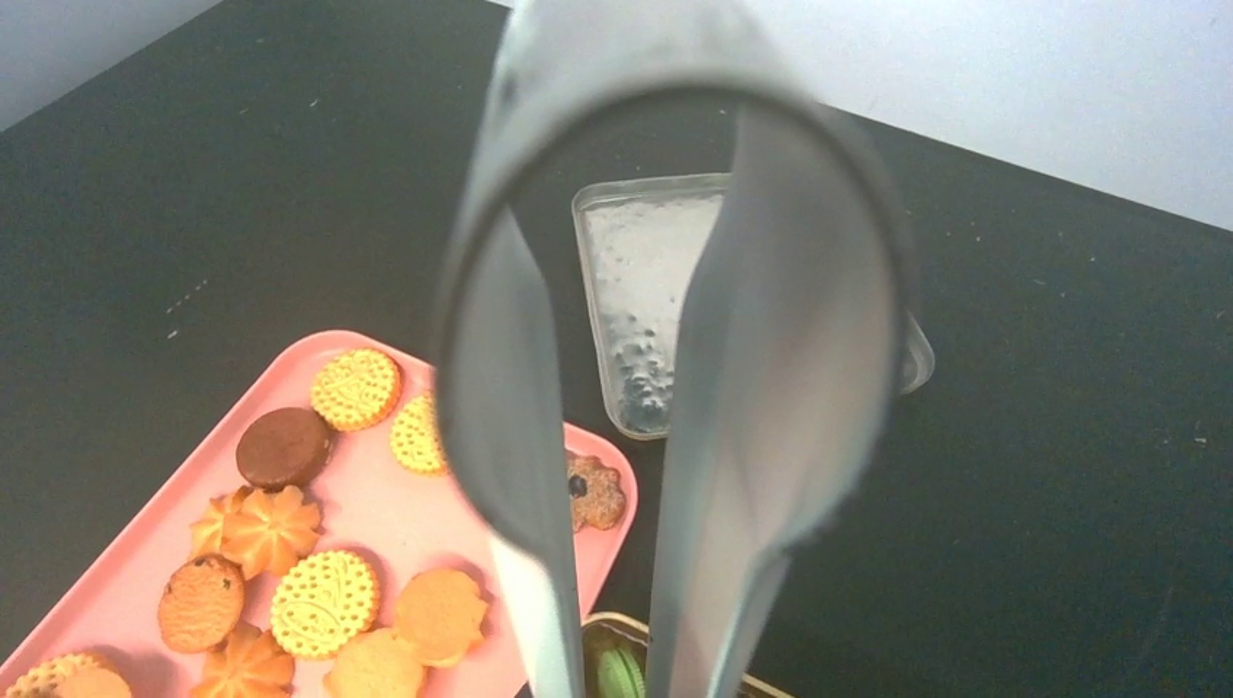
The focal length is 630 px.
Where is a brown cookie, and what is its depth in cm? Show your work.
Location: (202, 592)
Edges: (200, 556), (200, 650)
Apparent size = 650 - 556 = 94 px
Actual size ≈ 4.1 cm
Distance = focal length · actual size / apparent size = 630 · 4.1 / 94 = 27.5 cm
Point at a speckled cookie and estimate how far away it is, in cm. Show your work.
Location: (596, 495)
Edges: (594, 458), (600, 528)
Apparent size = √((600 - 594)² + (528 - 458)²) = 70 px
Actual size ≈ 3.6 cm
Distance = focal length · actual size / apparent size = 630 · 3.6 / 70 = 32.4 cm
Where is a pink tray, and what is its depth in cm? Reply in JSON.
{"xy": [400, 516], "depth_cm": 31.3}
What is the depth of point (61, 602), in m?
0.281
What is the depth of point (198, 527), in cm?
30.2
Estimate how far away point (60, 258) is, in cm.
41.4
